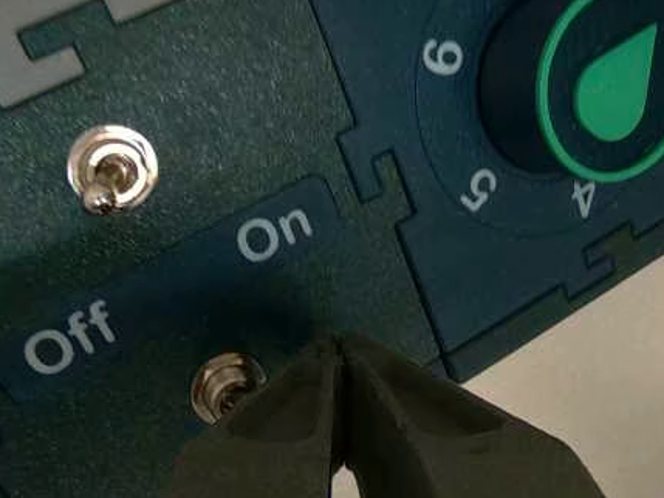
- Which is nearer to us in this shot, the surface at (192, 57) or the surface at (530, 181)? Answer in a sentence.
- The surface at (192, 57) is closer.
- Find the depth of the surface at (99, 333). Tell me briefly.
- Estimated at 0.132 m.
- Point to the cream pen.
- I don't see any cream pen in this image.
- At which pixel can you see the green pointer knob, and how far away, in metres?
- (615, 70), 0.142 m
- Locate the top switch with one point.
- (110, 167)
